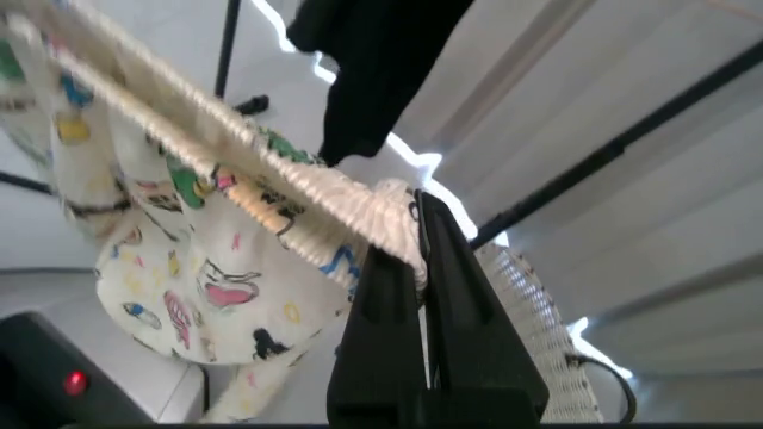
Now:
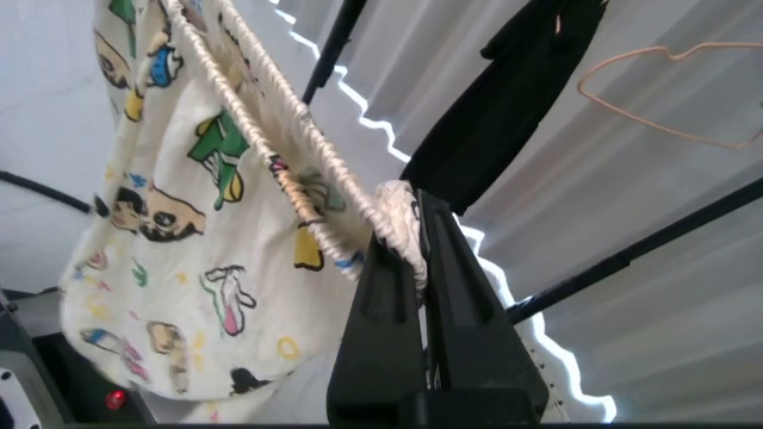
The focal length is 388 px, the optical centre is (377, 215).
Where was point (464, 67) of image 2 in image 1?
out of view
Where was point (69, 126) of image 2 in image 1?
out of view
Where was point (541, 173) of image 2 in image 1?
[512, 63]
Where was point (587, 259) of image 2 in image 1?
[566, 151]
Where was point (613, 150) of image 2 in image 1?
[590, 25]
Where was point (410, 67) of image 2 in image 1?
out of view
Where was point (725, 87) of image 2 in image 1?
out of view
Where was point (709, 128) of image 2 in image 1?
out of view
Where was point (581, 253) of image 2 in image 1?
[559, 146]
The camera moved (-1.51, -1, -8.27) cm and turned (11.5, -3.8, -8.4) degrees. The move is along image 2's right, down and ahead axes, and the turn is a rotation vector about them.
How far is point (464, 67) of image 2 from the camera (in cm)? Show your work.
Same point in image 1: out of view, so can't triangulate
Estimated depth ~ 110.0 cm
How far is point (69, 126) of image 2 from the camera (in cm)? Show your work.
Same point in image 1: out of view, so can't triangulate
Estimated depth ~ 104.1 cm
